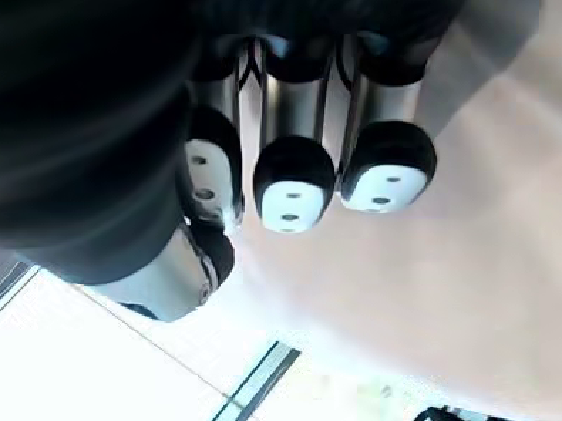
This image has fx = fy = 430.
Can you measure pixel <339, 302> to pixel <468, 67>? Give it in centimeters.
14.6 centimeters
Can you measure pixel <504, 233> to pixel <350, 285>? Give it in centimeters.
8.5 centimeters
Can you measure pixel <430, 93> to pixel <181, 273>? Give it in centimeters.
10.2 centimeters
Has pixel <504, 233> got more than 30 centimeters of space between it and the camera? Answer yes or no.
No
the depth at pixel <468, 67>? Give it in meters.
Looks like 0.135 meters.
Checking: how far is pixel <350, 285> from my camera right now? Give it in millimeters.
Somewhere near 231 millimeters.
